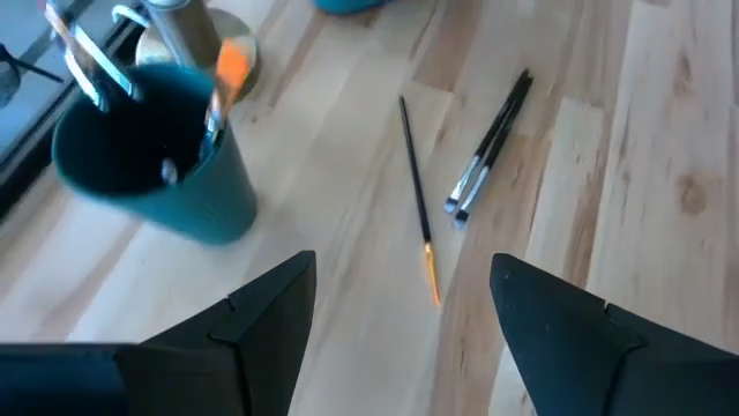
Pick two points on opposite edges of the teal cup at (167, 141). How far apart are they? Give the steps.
Physical span ≈ 8.0 cm
Edges: (137, 216), (196, 71)
Span in the image = √((196 − 137)² + (216 − 71)²) = 157 px
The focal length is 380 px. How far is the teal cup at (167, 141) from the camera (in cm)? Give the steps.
Distance = focal length × physical span / span in the image = 380 × 8.0 / 157 = 19.4 cm
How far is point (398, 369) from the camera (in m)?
0.23
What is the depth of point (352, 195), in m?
0.28
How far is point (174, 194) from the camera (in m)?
0.17
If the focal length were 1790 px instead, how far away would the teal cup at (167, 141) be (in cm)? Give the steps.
Distance = focal length × physical span / span in the image = 1790 × 8.0 / 157 = 91.2 cm
